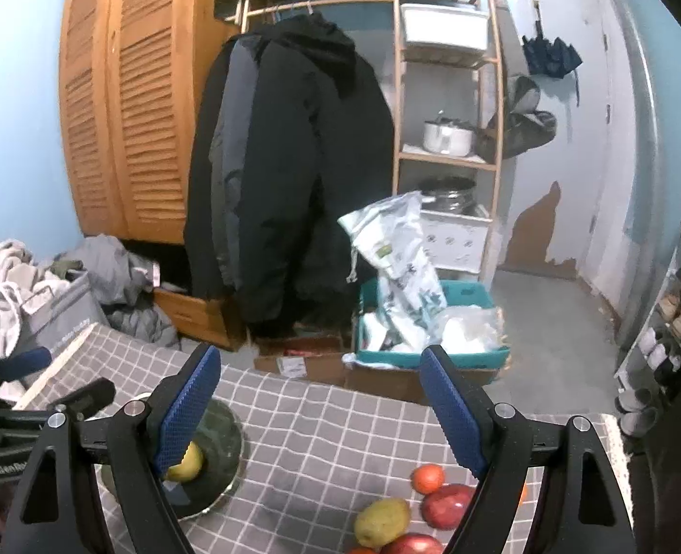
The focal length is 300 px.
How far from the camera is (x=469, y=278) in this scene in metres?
0.84

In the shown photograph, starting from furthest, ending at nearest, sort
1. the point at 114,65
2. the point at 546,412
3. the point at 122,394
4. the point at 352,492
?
the point at 546,412 → the point at 114,65 → the point at 122,394 → the point at 352,492

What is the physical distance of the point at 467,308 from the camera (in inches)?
24.17

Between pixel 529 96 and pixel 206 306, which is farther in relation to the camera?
pixel 206 306

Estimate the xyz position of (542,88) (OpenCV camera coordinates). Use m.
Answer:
(1.087, -0.964, 1.066)

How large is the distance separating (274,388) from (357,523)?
27.1cm

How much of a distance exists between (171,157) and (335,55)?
0.52 m

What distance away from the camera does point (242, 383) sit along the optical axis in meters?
0.48

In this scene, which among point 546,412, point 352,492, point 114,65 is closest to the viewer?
point 352,492

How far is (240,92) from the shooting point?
0.56 m

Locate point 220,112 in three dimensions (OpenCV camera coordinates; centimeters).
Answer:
(-28.1, -39.3, 59.4)

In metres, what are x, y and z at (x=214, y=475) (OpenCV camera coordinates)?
(-0.177, 0.292, 0.338)

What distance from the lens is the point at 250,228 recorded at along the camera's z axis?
2.008ft

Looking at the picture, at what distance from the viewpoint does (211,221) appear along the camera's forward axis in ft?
2.22

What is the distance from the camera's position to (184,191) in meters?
0.74

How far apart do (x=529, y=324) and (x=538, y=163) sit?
2.809 feet

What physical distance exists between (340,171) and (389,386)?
0.49 m

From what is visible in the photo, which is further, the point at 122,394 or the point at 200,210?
the point at 200,210

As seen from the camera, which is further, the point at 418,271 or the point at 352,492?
the point at 418,271

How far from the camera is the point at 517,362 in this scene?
100.5cm

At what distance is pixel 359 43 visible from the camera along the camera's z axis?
0.84m

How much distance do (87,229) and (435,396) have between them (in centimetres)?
140.8

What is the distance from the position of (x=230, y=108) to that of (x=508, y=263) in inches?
65.78
